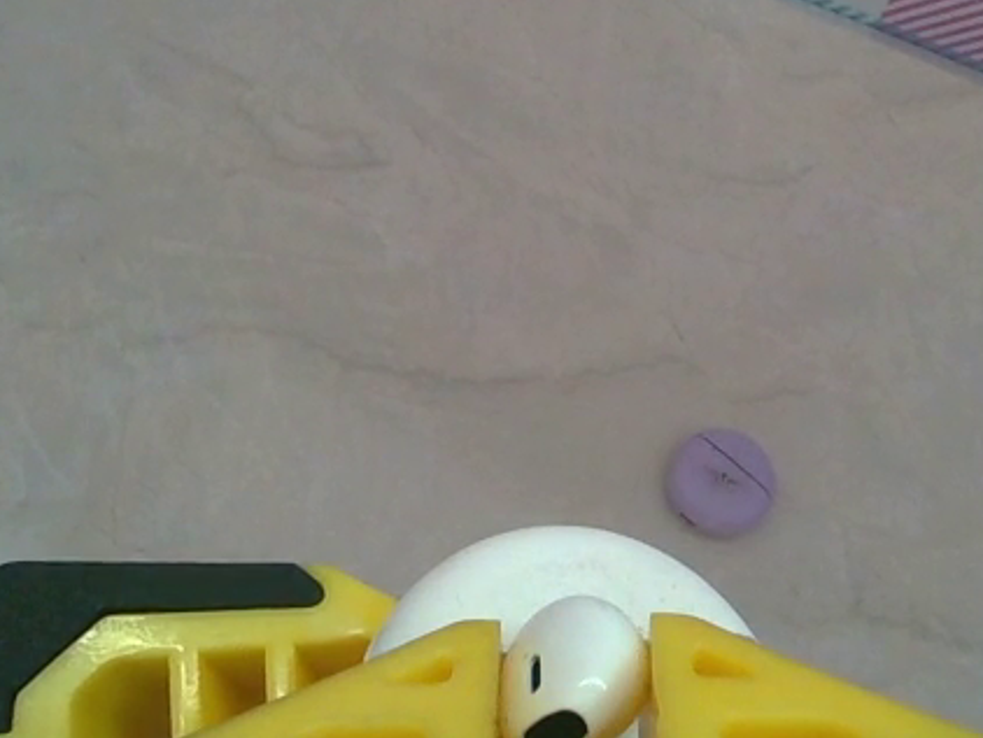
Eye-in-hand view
Is the small purple disc near (720, 483) thinner than 12 cm in width?
Yes
which way should the small purple disc near (720, 483) move sideways to be horizontally centered in the image? one word please.
left
